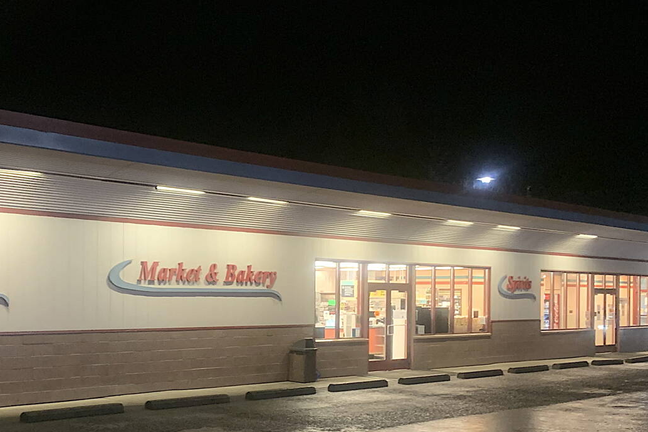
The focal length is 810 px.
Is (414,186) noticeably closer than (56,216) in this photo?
No

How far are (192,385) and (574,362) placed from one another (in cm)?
1338

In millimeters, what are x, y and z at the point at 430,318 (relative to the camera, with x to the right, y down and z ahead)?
(3012, 2932, 23459)

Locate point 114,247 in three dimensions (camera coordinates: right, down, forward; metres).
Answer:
(-4.19, 0.63, 15.98)

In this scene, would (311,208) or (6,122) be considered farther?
(311,208)

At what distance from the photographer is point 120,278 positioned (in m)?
16.0

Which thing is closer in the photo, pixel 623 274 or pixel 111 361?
pixel 111 361

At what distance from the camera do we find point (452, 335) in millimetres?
23939

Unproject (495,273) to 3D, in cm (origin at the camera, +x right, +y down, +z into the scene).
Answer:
(520, 179, 2557)

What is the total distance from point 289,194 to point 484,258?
947 centimetres

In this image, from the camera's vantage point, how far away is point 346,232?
68.0ft

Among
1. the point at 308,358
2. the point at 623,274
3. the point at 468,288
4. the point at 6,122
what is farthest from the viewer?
the point at 623,274

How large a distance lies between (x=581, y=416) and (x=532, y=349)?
12545 mm

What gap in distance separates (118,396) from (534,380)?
10984 millimetres

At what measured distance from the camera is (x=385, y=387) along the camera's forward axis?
18937 millimetres

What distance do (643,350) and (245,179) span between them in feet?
71.1

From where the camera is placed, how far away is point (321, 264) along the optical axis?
20.5 metres

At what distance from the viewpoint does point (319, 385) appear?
18.6 meters

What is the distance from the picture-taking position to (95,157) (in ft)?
45.1

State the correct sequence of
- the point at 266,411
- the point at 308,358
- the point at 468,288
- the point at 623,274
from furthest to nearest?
the point at 623,274, the point at 468,288, the point at 308,358, the point at 266,411

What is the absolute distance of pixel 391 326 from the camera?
22485mm

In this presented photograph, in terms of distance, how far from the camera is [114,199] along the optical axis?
1563 centimetres

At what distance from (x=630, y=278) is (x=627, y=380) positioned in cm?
1200
